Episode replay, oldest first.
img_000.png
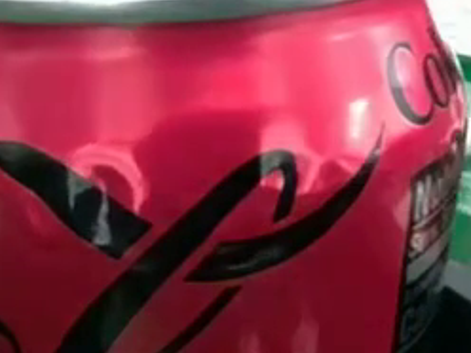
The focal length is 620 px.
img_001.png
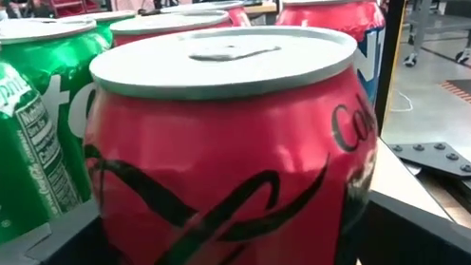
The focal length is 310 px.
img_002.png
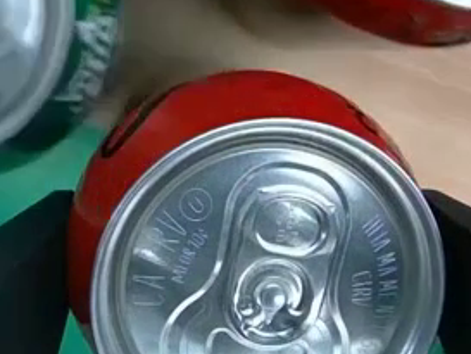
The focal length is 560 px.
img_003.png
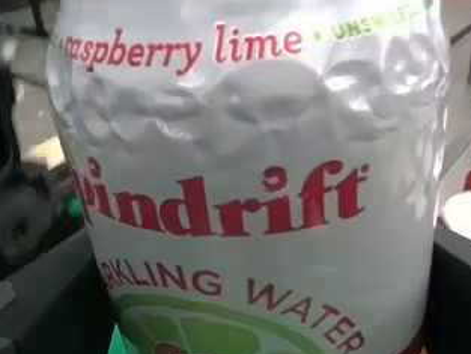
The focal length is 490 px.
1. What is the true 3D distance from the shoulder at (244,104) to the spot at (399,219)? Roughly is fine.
roughly 3 cm
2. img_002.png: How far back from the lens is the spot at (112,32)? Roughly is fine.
Maybe 10 cm.
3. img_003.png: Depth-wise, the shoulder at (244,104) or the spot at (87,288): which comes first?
It looks like the shoulder at (244,104) is nearer.
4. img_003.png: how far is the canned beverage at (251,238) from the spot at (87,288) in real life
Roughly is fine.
Best guess: 3 cm.
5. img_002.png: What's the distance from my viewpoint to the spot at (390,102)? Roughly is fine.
Depth: 22 cm.
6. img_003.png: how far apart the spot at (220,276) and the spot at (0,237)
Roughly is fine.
Roughly 12 cm.
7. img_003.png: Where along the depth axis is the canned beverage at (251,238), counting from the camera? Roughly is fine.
About 6 cm.
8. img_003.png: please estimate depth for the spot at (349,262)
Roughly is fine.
Roughly 7 cm.
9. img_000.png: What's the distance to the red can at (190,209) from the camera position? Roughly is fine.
Depth: 6 cm.
